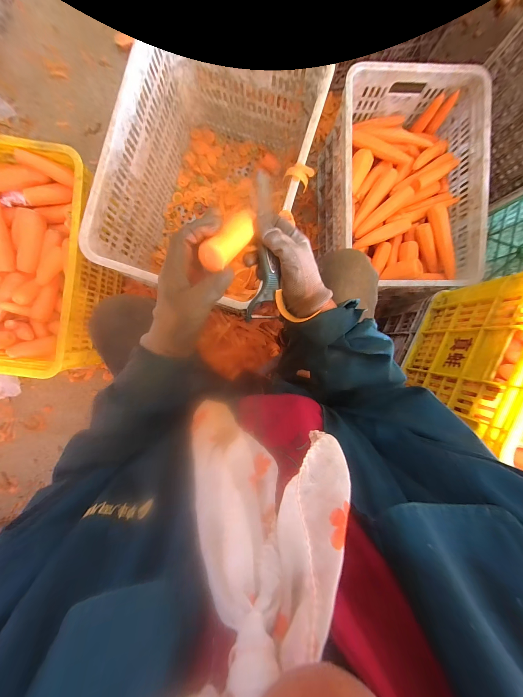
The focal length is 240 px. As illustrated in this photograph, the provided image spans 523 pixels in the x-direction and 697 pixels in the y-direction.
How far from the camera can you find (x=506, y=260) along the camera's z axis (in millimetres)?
730

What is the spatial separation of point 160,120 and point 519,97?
1.030 meters

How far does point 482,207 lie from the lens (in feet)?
2.129

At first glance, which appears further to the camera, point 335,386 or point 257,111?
point 257,111

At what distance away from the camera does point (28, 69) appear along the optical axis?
0.906 metres

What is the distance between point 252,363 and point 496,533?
0.648m

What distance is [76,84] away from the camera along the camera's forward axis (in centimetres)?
85.9

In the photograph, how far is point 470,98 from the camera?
0.693m

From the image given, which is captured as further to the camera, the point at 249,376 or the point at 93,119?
the point at 93,119

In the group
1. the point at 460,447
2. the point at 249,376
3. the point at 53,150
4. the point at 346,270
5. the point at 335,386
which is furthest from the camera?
the point at 53,150

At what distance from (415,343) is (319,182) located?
26.86 inches

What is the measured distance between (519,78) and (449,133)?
17.1cm

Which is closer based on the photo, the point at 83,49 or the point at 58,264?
the point at 58,264

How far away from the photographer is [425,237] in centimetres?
69.5

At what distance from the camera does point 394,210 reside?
27.80 inches

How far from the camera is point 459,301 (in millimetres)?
552

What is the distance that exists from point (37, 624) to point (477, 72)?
1231mm

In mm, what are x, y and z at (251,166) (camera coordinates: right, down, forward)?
(-37, -665, 886)

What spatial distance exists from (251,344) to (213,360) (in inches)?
4.88

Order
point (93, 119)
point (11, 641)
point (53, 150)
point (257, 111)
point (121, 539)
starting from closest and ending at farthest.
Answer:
1. point (11, 641)
2. point (121, 539)
3. point (53, 150)
4. point (257, 111)
5. point (93, 119)

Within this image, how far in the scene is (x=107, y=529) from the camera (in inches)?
6.92

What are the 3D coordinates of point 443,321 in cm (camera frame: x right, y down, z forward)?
(43.1, -6.5, 57.5)

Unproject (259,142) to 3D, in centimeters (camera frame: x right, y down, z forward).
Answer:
(-0.7, -73.4, 86.5)
